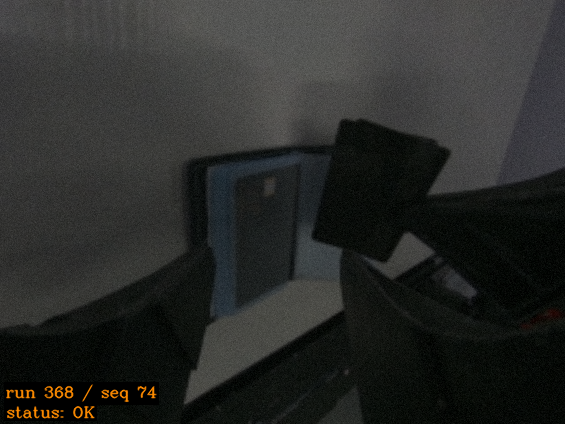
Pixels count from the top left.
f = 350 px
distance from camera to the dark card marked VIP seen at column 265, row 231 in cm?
21.7 cm
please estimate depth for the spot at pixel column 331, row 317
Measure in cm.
34.4 cm
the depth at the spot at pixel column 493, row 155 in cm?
57.0 cm
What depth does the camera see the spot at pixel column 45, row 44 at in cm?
12.1 cm
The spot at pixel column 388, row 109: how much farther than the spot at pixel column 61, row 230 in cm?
15.0 cm
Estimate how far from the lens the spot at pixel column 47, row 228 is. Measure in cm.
14.0 cm
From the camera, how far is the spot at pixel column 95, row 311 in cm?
7.8 cm
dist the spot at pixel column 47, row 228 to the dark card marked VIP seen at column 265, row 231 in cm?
11.5 cm
